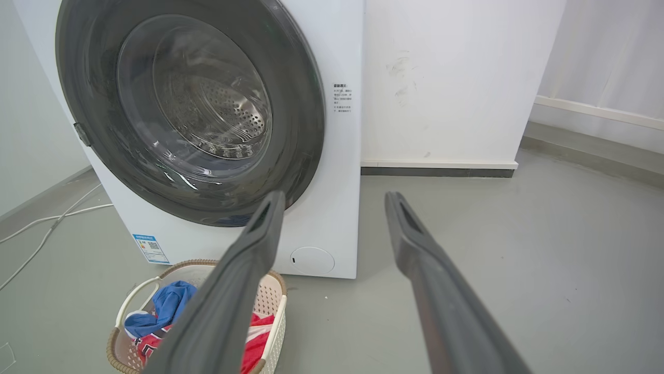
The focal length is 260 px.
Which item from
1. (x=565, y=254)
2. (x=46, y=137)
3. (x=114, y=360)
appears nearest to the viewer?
(x=114, y=360)

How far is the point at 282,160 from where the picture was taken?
466 millimetres

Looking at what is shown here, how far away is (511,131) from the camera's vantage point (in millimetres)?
1003

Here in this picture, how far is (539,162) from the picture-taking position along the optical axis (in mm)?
1196

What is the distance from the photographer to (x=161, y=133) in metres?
0.552

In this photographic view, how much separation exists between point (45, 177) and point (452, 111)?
1.726 meters

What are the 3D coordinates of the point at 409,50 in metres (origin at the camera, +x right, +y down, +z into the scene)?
(0.284, -0.474, 0.897)

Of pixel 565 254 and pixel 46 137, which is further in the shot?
pixel 46 137

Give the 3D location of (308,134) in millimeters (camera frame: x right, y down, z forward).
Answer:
(-34, -82, 419)

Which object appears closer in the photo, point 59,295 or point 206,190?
point 206,190

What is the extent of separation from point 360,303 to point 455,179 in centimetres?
73.5

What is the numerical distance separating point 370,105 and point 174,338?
1.020 metres

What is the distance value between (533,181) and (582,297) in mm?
581

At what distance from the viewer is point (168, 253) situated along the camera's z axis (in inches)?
27.78

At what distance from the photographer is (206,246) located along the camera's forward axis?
2.188 feet

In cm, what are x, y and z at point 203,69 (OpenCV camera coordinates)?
(-22.5, -20.7, 45.8)

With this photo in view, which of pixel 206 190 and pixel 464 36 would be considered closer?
pixel 206 190

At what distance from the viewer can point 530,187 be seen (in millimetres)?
1035

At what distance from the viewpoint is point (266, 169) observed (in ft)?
1.601

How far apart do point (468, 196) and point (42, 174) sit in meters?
1.786

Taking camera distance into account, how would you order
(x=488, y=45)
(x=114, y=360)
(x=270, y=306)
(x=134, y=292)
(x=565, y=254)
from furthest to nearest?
(x=488, y=45) → (x=565, y=254) → (x=270, y=306) → (x=134, y=292) → (x=114, y=360)

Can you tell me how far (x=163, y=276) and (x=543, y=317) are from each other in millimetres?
888

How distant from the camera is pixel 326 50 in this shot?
390 mm
